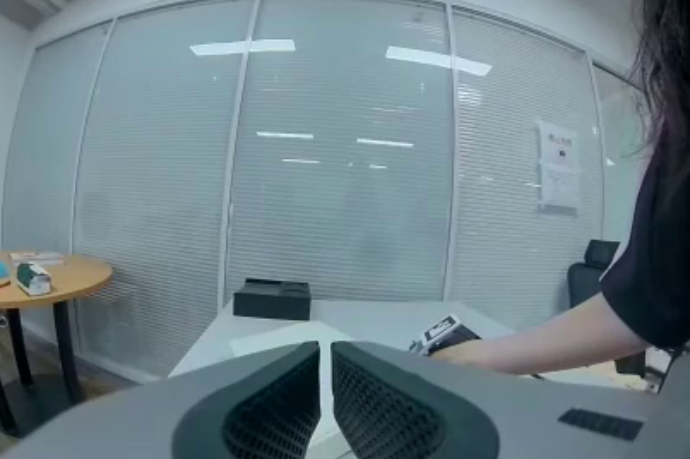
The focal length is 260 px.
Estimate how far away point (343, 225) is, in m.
1.144
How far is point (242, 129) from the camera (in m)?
1.168
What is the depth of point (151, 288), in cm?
118.8
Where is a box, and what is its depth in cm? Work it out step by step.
Location: (271, 300)
Edges: (236, 296), (309, 302)
Size in the image = sqrt((309 - 236)^2 + (302 - 296)^2) = 73 px
True size: about 23.3 cm
Distance from the camera = focal length * true size / size in the image = 260 * 23.3 / 73 = 83.0 cm
